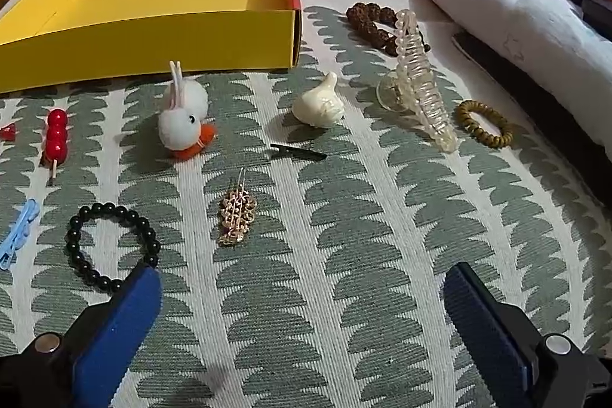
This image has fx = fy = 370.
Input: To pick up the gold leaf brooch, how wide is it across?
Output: 2.4 cm
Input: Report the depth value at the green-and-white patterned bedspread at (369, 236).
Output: 22.5 cm
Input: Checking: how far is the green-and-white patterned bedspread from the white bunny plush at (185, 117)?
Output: 13.7 cm
